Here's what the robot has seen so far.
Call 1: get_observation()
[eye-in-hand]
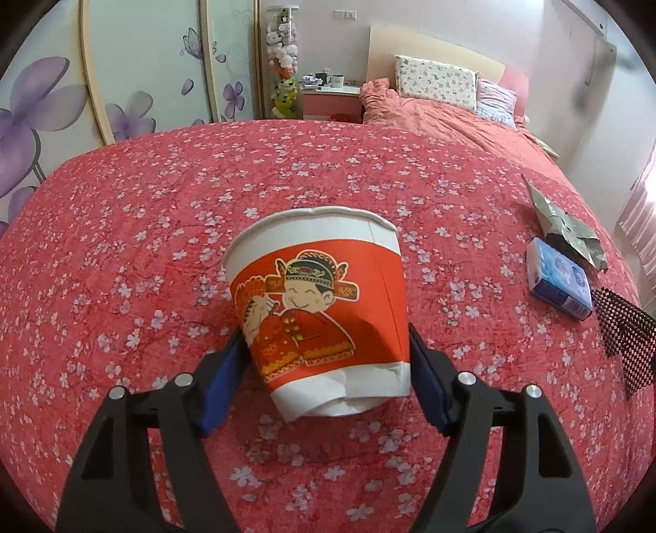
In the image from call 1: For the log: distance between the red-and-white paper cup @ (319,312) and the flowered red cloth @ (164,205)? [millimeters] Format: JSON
{"answer_mm": 187}
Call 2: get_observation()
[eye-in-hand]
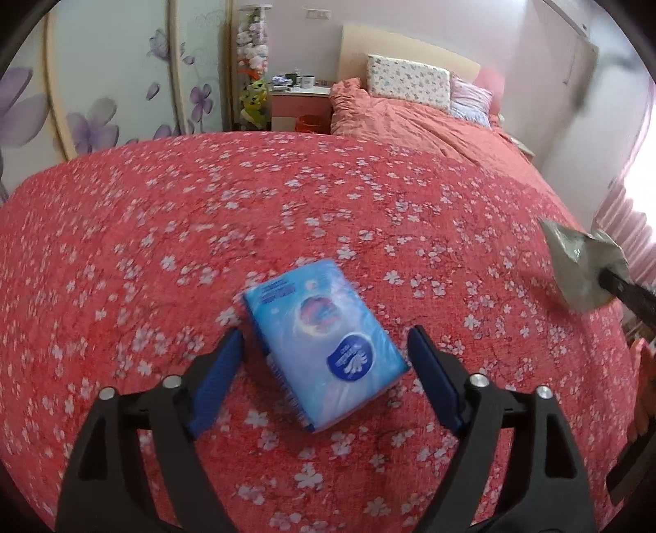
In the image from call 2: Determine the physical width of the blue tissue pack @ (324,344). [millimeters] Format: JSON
{"answer_mm": 51}
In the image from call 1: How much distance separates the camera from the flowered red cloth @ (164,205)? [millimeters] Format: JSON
{"answer_mm": 185}
